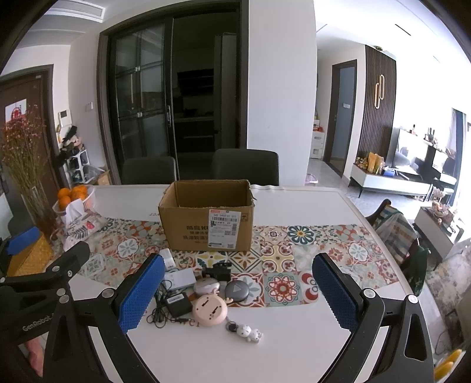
Question: Which is nearer in depth, the cardboard box @ (188, 197) or the white power adapter @ (182, 278)?
Answer: white power adapter

Question: Tell me the width of the cardboard box @ (188, 197) in the real world. In m, please.
Answer: 0.232

Question: how far the patterned cloth @ (275, 269) from the cardboard box @ (188, 197)
In m, please.
Answer: 0.341

